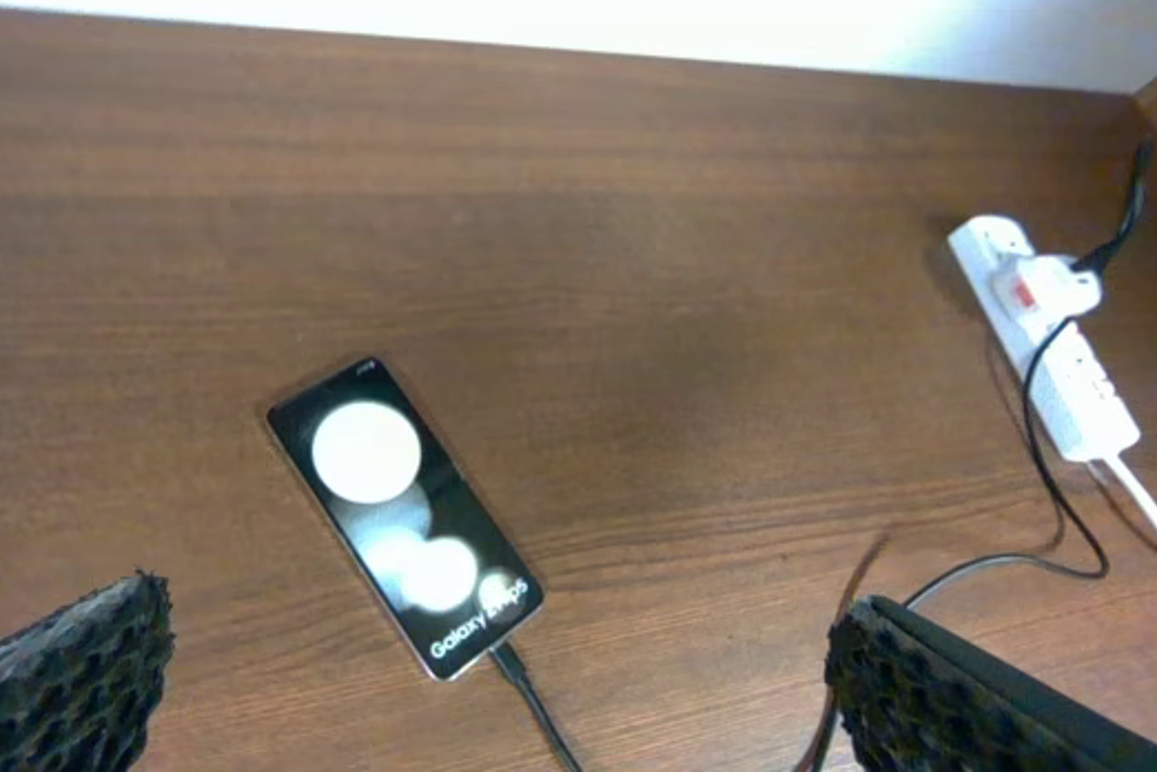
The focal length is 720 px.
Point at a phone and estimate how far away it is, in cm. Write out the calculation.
Pixel: (453, 582)
Edge pixels: (314, 386), (495, 644)
Size in the image = sqrt((495 - 314)**2 + (644 - 386)**2) = 315 px
True size ~ 16.4 cm
Depth = focal length * true size / size in the image = 720 * 16.4 / 315 = 37.5 cm
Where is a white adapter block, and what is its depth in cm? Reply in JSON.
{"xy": [1087, 420], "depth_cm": 52.3}
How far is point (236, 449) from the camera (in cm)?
36.9
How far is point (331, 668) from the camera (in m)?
0.337
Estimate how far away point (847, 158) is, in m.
0.627
